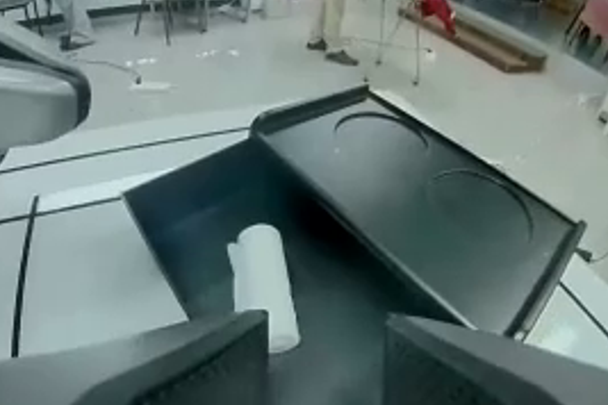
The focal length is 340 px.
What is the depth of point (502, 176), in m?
0.267
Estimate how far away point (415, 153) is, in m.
0.281
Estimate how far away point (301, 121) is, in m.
0.298
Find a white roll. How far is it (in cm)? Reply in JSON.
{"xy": [260, 287], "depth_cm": 21.6}
